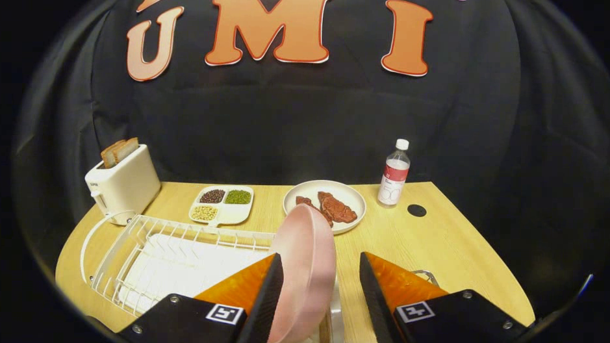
Query: Pick the nearer of pixel (327,62) and pixel (247,115). Tell me briefly.
Result: Pixel (327,62), by the look of it.
Query: Estimate depth: pixel (184,143). Answer in mm. No need to be exact. Answer in a sentence.
Result: The camera is 601mm from pixel (184,143).
Query: Under 200mm from the camera, pixel (229,25)? (Y/N)
Result: N
Query: What's the as-the-crow-flies distance from pixel (476,110) to pixel (184,143)? Answer in mm. No need to be exact. Tell me briefly.
Result: approx 969mm
Query: Where along the depth axis is pixel (476,110), counting from the camera? Answer in mm. No need to be exact. Tell me briefly.
Result: Maybe 507mm.
Query: From this vantage point, how far off is pixel (165,69)? Answer in mm. No need to be exact. Tell me briefly.
Result: Close to 470mm.
